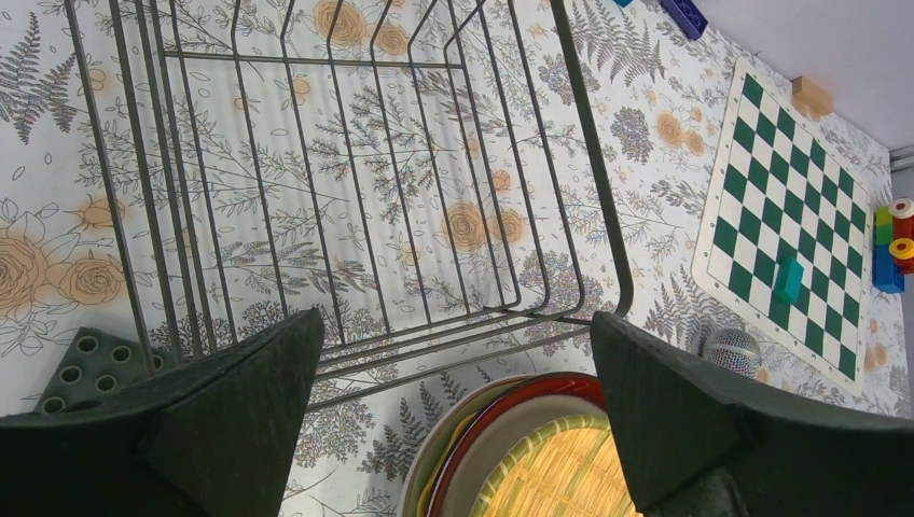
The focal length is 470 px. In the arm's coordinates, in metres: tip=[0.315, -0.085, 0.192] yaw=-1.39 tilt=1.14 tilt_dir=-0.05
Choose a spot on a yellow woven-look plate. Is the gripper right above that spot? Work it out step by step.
Yellow woven-look plate: pixel (556, 476)
Spot straight below the gripper: (331, 343)
Error right in the image ~ 0.131 m
Error up in the image ~ -0.083 m
Image right, in the arm's axes = (cos(yaw), sin(yaw)) = (cos(-1.39), sin(-1.39)) = (0.180, -0.984)
Image up, in the arm's axes = (-sin(yaw), cos(yaw)) = (0.984, 0.180)
Move = error right * image right + error up * image up = 0.131 * (0.180, -0.984) + (-0.083) * (0.984, 0.180) = (-0.058, -0.144) m
Target = tip + move = (0.315, -0.085) + (-0.058, -0.144) = (0.257, -0.229) m
Length of the move = sqrt((-0.058)**2 + (-0.144)**2) = 0.155 m
Lined up (within 0.02 m)? 0.155 >= 0.02, so no
